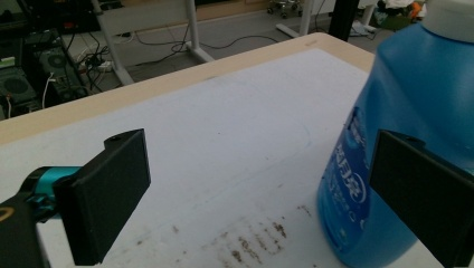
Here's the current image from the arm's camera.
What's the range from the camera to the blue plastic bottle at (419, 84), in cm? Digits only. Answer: 10.9
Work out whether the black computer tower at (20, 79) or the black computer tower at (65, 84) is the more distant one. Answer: black computer tower at (65, 84)
